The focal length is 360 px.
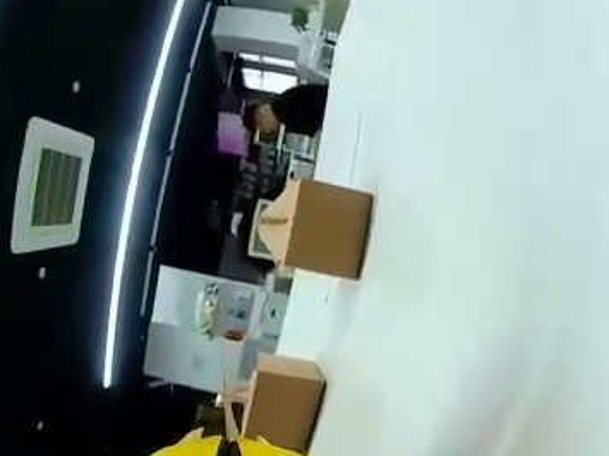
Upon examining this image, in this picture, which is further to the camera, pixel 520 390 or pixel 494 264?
pixel 494 264

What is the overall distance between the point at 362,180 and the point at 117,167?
3.43 metres

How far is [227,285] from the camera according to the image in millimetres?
4042

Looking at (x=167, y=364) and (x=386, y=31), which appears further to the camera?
(x=167, y=364)

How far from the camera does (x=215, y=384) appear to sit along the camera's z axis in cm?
512.9

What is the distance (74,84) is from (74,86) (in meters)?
0.01

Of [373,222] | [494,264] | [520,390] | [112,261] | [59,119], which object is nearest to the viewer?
[520,390]

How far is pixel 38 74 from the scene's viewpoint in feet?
5.88

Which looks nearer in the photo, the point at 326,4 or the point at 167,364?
the point at 326,4

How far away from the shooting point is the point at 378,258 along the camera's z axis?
0.34 m

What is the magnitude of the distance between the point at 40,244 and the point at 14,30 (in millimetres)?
1543

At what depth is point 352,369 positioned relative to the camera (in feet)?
1.06

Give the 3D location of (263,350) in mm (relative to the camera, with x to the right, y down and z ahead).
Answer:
(-365, 1149, 3255)

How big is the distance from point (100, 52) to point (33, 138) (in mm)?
1154

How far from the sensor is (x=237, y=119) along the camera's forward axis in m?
3.14

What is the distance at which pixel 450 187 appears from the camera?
21.5 centimetres

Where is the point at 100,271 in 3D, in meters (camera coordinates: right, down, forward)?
(-2.057, 0.418, 3.243)

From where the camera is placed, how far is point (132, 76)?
3.17 metres

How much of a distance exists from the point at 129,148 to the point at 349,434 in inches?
149.85

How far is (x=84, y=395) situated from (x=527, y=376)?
4200mm

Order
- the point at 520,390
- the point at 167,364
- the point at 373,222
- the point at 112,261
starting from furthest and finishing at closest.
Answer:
the point at 167,364 → the point at 112,261 → the point at 373,222 → the point at 520,390

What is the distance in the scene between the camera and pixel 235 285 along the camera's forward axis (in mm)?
4044

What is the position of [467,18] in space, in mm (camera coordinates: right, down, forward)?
(119, -144, 200)
